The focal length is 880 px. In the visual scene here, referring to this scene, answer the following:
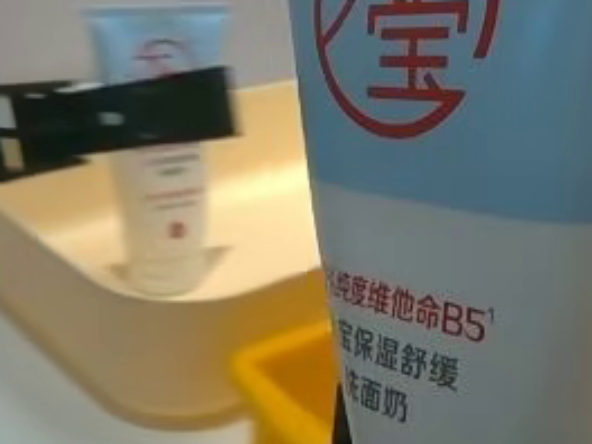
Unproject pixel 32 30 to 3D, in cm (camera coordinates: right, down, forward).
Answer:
(-24.5, -18.1, 87.4)

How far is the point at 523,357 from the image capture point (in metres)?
0.118

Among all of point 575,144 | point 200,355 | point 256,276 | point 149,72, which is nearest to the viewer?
point 575,144

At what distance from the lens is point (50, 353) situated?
0.504m

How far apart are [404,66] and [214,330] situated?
317mm

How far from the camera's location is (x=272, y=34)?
2.824 feet

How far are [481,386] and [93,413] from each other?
372 mm

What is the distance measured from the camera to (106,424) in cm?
45.4

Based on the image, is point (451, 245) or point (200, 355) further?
point (200, 355)

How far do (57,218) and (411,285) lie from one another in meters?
0.522

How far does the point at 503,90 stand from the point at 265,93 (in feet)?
1.982

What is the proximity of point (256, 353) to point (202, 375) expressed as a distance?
0.201 ft

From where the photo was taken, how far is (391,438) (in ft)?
0.439

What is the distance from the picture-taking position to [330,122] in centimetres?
13.0

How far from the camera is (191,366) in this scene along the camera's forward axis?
433 mm

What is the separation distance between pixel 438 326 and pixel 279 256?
497 millimetres

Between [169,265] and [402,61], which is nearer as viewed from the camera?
[402,61]

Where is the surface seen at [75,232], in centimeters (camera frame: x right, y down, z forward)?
(-14.8, 0.7, 62.5)

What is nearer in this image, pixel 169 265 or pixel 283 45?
pixel 169 265

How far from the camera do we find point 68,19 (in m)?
0.891

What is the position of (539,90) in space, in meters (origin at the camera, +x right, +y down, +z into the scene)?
(0.031, -0.017, 0.109)

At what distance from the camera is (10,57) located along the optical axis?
87.4cm

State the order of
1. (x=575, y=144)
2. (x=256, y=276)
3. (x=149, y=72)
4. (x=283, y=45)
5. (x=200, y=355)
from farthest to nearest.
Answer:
(x=283, y=45) > (x=256, y=276) > (x=149, y=72) > (x=200, y=355) > (x=575, y=144)
